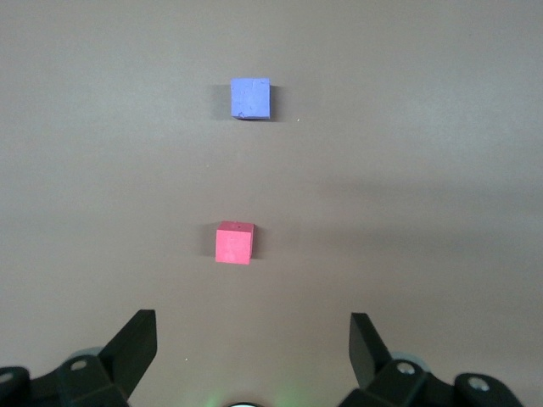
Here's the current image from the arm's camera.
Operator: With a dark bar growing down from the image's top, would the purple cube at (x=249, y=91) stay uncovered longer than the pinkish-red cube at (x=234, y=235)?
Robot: no
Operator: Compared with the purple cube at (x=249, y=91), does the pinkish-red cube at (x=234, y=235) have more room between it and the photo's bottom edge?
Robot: no
